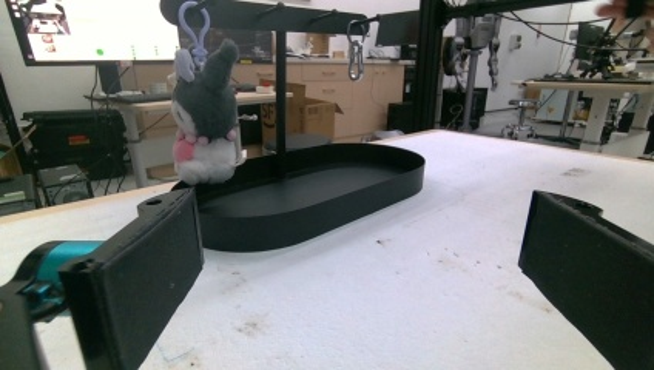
Point (269, 279) sits 8.9 in from the camera.
The distance separating point (320, 94) and point (300, 187) is roughly 106.6 in.
In camera coordinates, point (159, 104) has a depth of 51.5 in.
Along the camera's viewing axis, point (324, 347) is 6.7 in out.
Point (320, 94) has a depth from the camera of 117.4 in.
Taking depth into account, point (420, 330) and point (269, 279) are 4.0 in apart.
The distance from the camera to point (321, 40) is 121.2 in.
